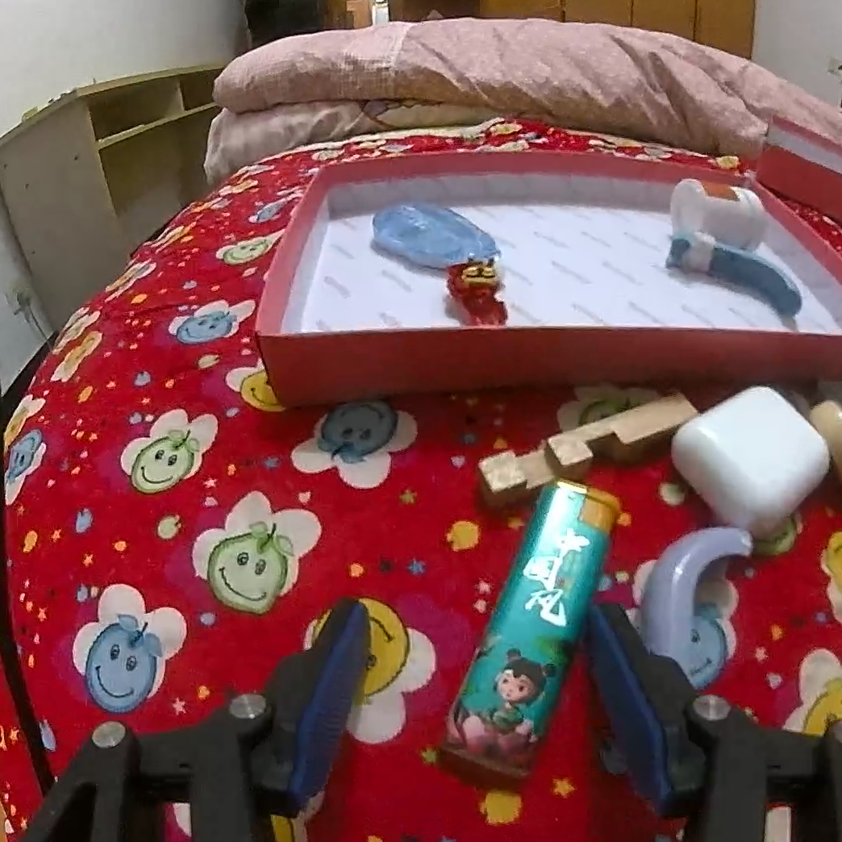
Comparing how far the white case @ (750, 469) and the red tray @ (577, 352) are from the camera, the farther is the red tray.
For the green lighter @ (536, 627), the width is 0.022 metres.
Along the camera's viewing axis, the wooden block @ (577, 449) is 0.143 metres out.
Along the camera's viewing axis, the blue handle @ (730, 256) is 0.208 metres out.
